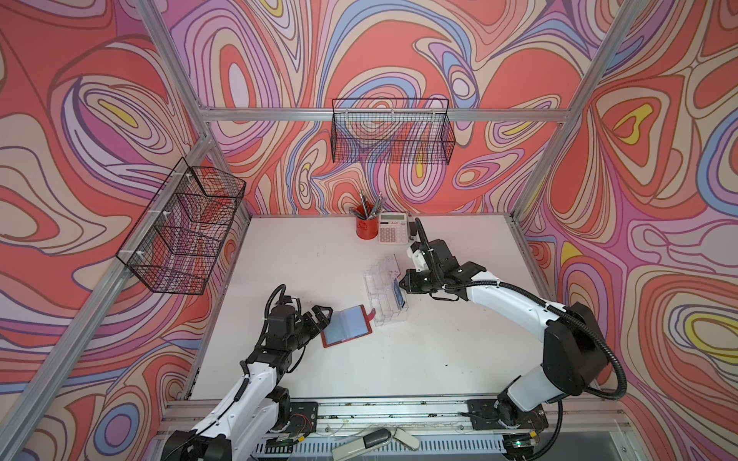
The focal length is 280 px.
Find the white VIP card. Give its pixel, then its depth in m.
(384, 259), 0.977 m
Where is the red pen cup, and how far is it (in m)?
(366, 229), 1.115 m
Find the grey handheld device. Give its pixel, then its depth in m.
(376, 439), 0.669 m
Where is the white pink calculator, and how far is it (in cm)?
(393, 226), 117.7 cm
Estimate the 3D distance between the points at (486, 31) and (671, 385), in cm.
98.6
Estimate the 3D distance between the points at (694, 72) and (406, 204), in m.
0.87
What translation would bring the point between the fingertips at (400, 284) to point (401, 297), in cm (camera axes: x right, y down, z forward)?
0.2, 3.7, -1.6
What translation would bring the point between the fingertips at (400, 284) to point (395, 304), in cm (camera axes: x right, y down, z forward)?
-1.3, 6.9, 2.6
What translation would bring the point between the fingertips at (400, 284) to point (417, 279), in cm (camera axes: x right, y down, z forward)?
3.5, -2.8, -10.3
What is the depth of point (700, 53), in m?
0.58
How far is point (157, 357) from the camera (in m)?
0.74
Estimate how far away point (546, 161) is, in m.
1.06
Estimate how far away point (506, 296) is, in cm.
54.1
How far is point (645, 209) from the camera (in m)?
0.68
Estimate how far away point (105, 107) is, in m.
0.61
